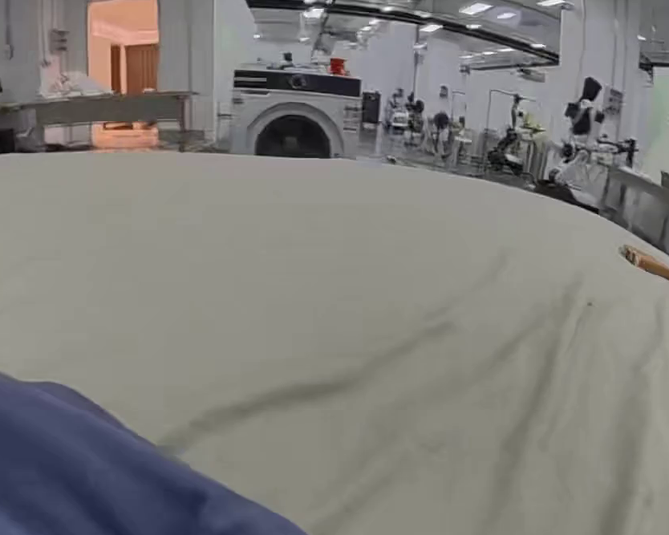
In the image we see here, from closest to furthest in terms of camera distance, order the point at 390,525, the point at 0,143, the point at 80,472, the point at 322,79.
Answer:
the point at 80,472
the point at 390,525
the point at 322,79
the point at 0,143

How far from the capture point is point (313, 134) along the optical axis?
6.948 ft

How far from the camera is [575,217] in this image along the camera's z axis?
0.925 meters

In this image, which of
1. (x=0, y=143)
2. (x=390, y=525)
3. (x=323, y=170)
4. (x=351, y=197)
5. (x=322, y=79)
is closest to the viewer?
(x=390, y=525)

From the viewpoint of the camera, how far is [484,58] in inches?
294.35

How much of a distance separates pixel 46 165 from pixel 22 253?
0.545 meters

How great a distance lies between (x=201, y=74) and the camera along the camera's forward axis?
6.229 m

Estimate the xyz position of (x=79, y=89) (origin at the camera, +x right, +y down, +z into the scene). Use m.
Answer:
(-1.194, -0.965, 1.968)

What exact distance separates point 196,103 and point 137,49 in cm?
156.7

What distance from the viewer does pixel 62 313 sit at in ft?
0.785

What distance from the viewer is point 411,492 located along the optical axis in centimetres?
16.2

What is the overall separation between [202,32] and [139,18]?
1.152 metres

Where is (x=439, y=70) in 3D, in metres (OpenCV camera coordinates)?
(1.943, -3.354, 7.512)

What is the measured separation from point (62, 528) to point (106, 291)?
0.201 meters

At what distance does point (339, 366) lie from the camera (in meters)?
0.234

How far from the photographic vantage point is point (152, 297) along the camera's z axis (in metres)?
0.274

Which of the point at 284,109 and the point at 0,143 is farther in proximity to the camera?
the point at 0,143

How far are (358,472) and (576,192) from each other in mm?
5075

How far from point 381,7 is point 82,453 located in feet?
28.734

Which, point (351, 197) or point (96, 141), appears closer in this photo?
point (351, 197)

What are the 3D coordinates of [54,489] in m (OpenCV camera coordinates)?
(-0.079, 0.063, 0.102)

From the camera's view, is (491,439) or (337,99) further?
(337,99)

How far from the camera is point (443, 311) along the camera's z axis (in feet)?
1.048
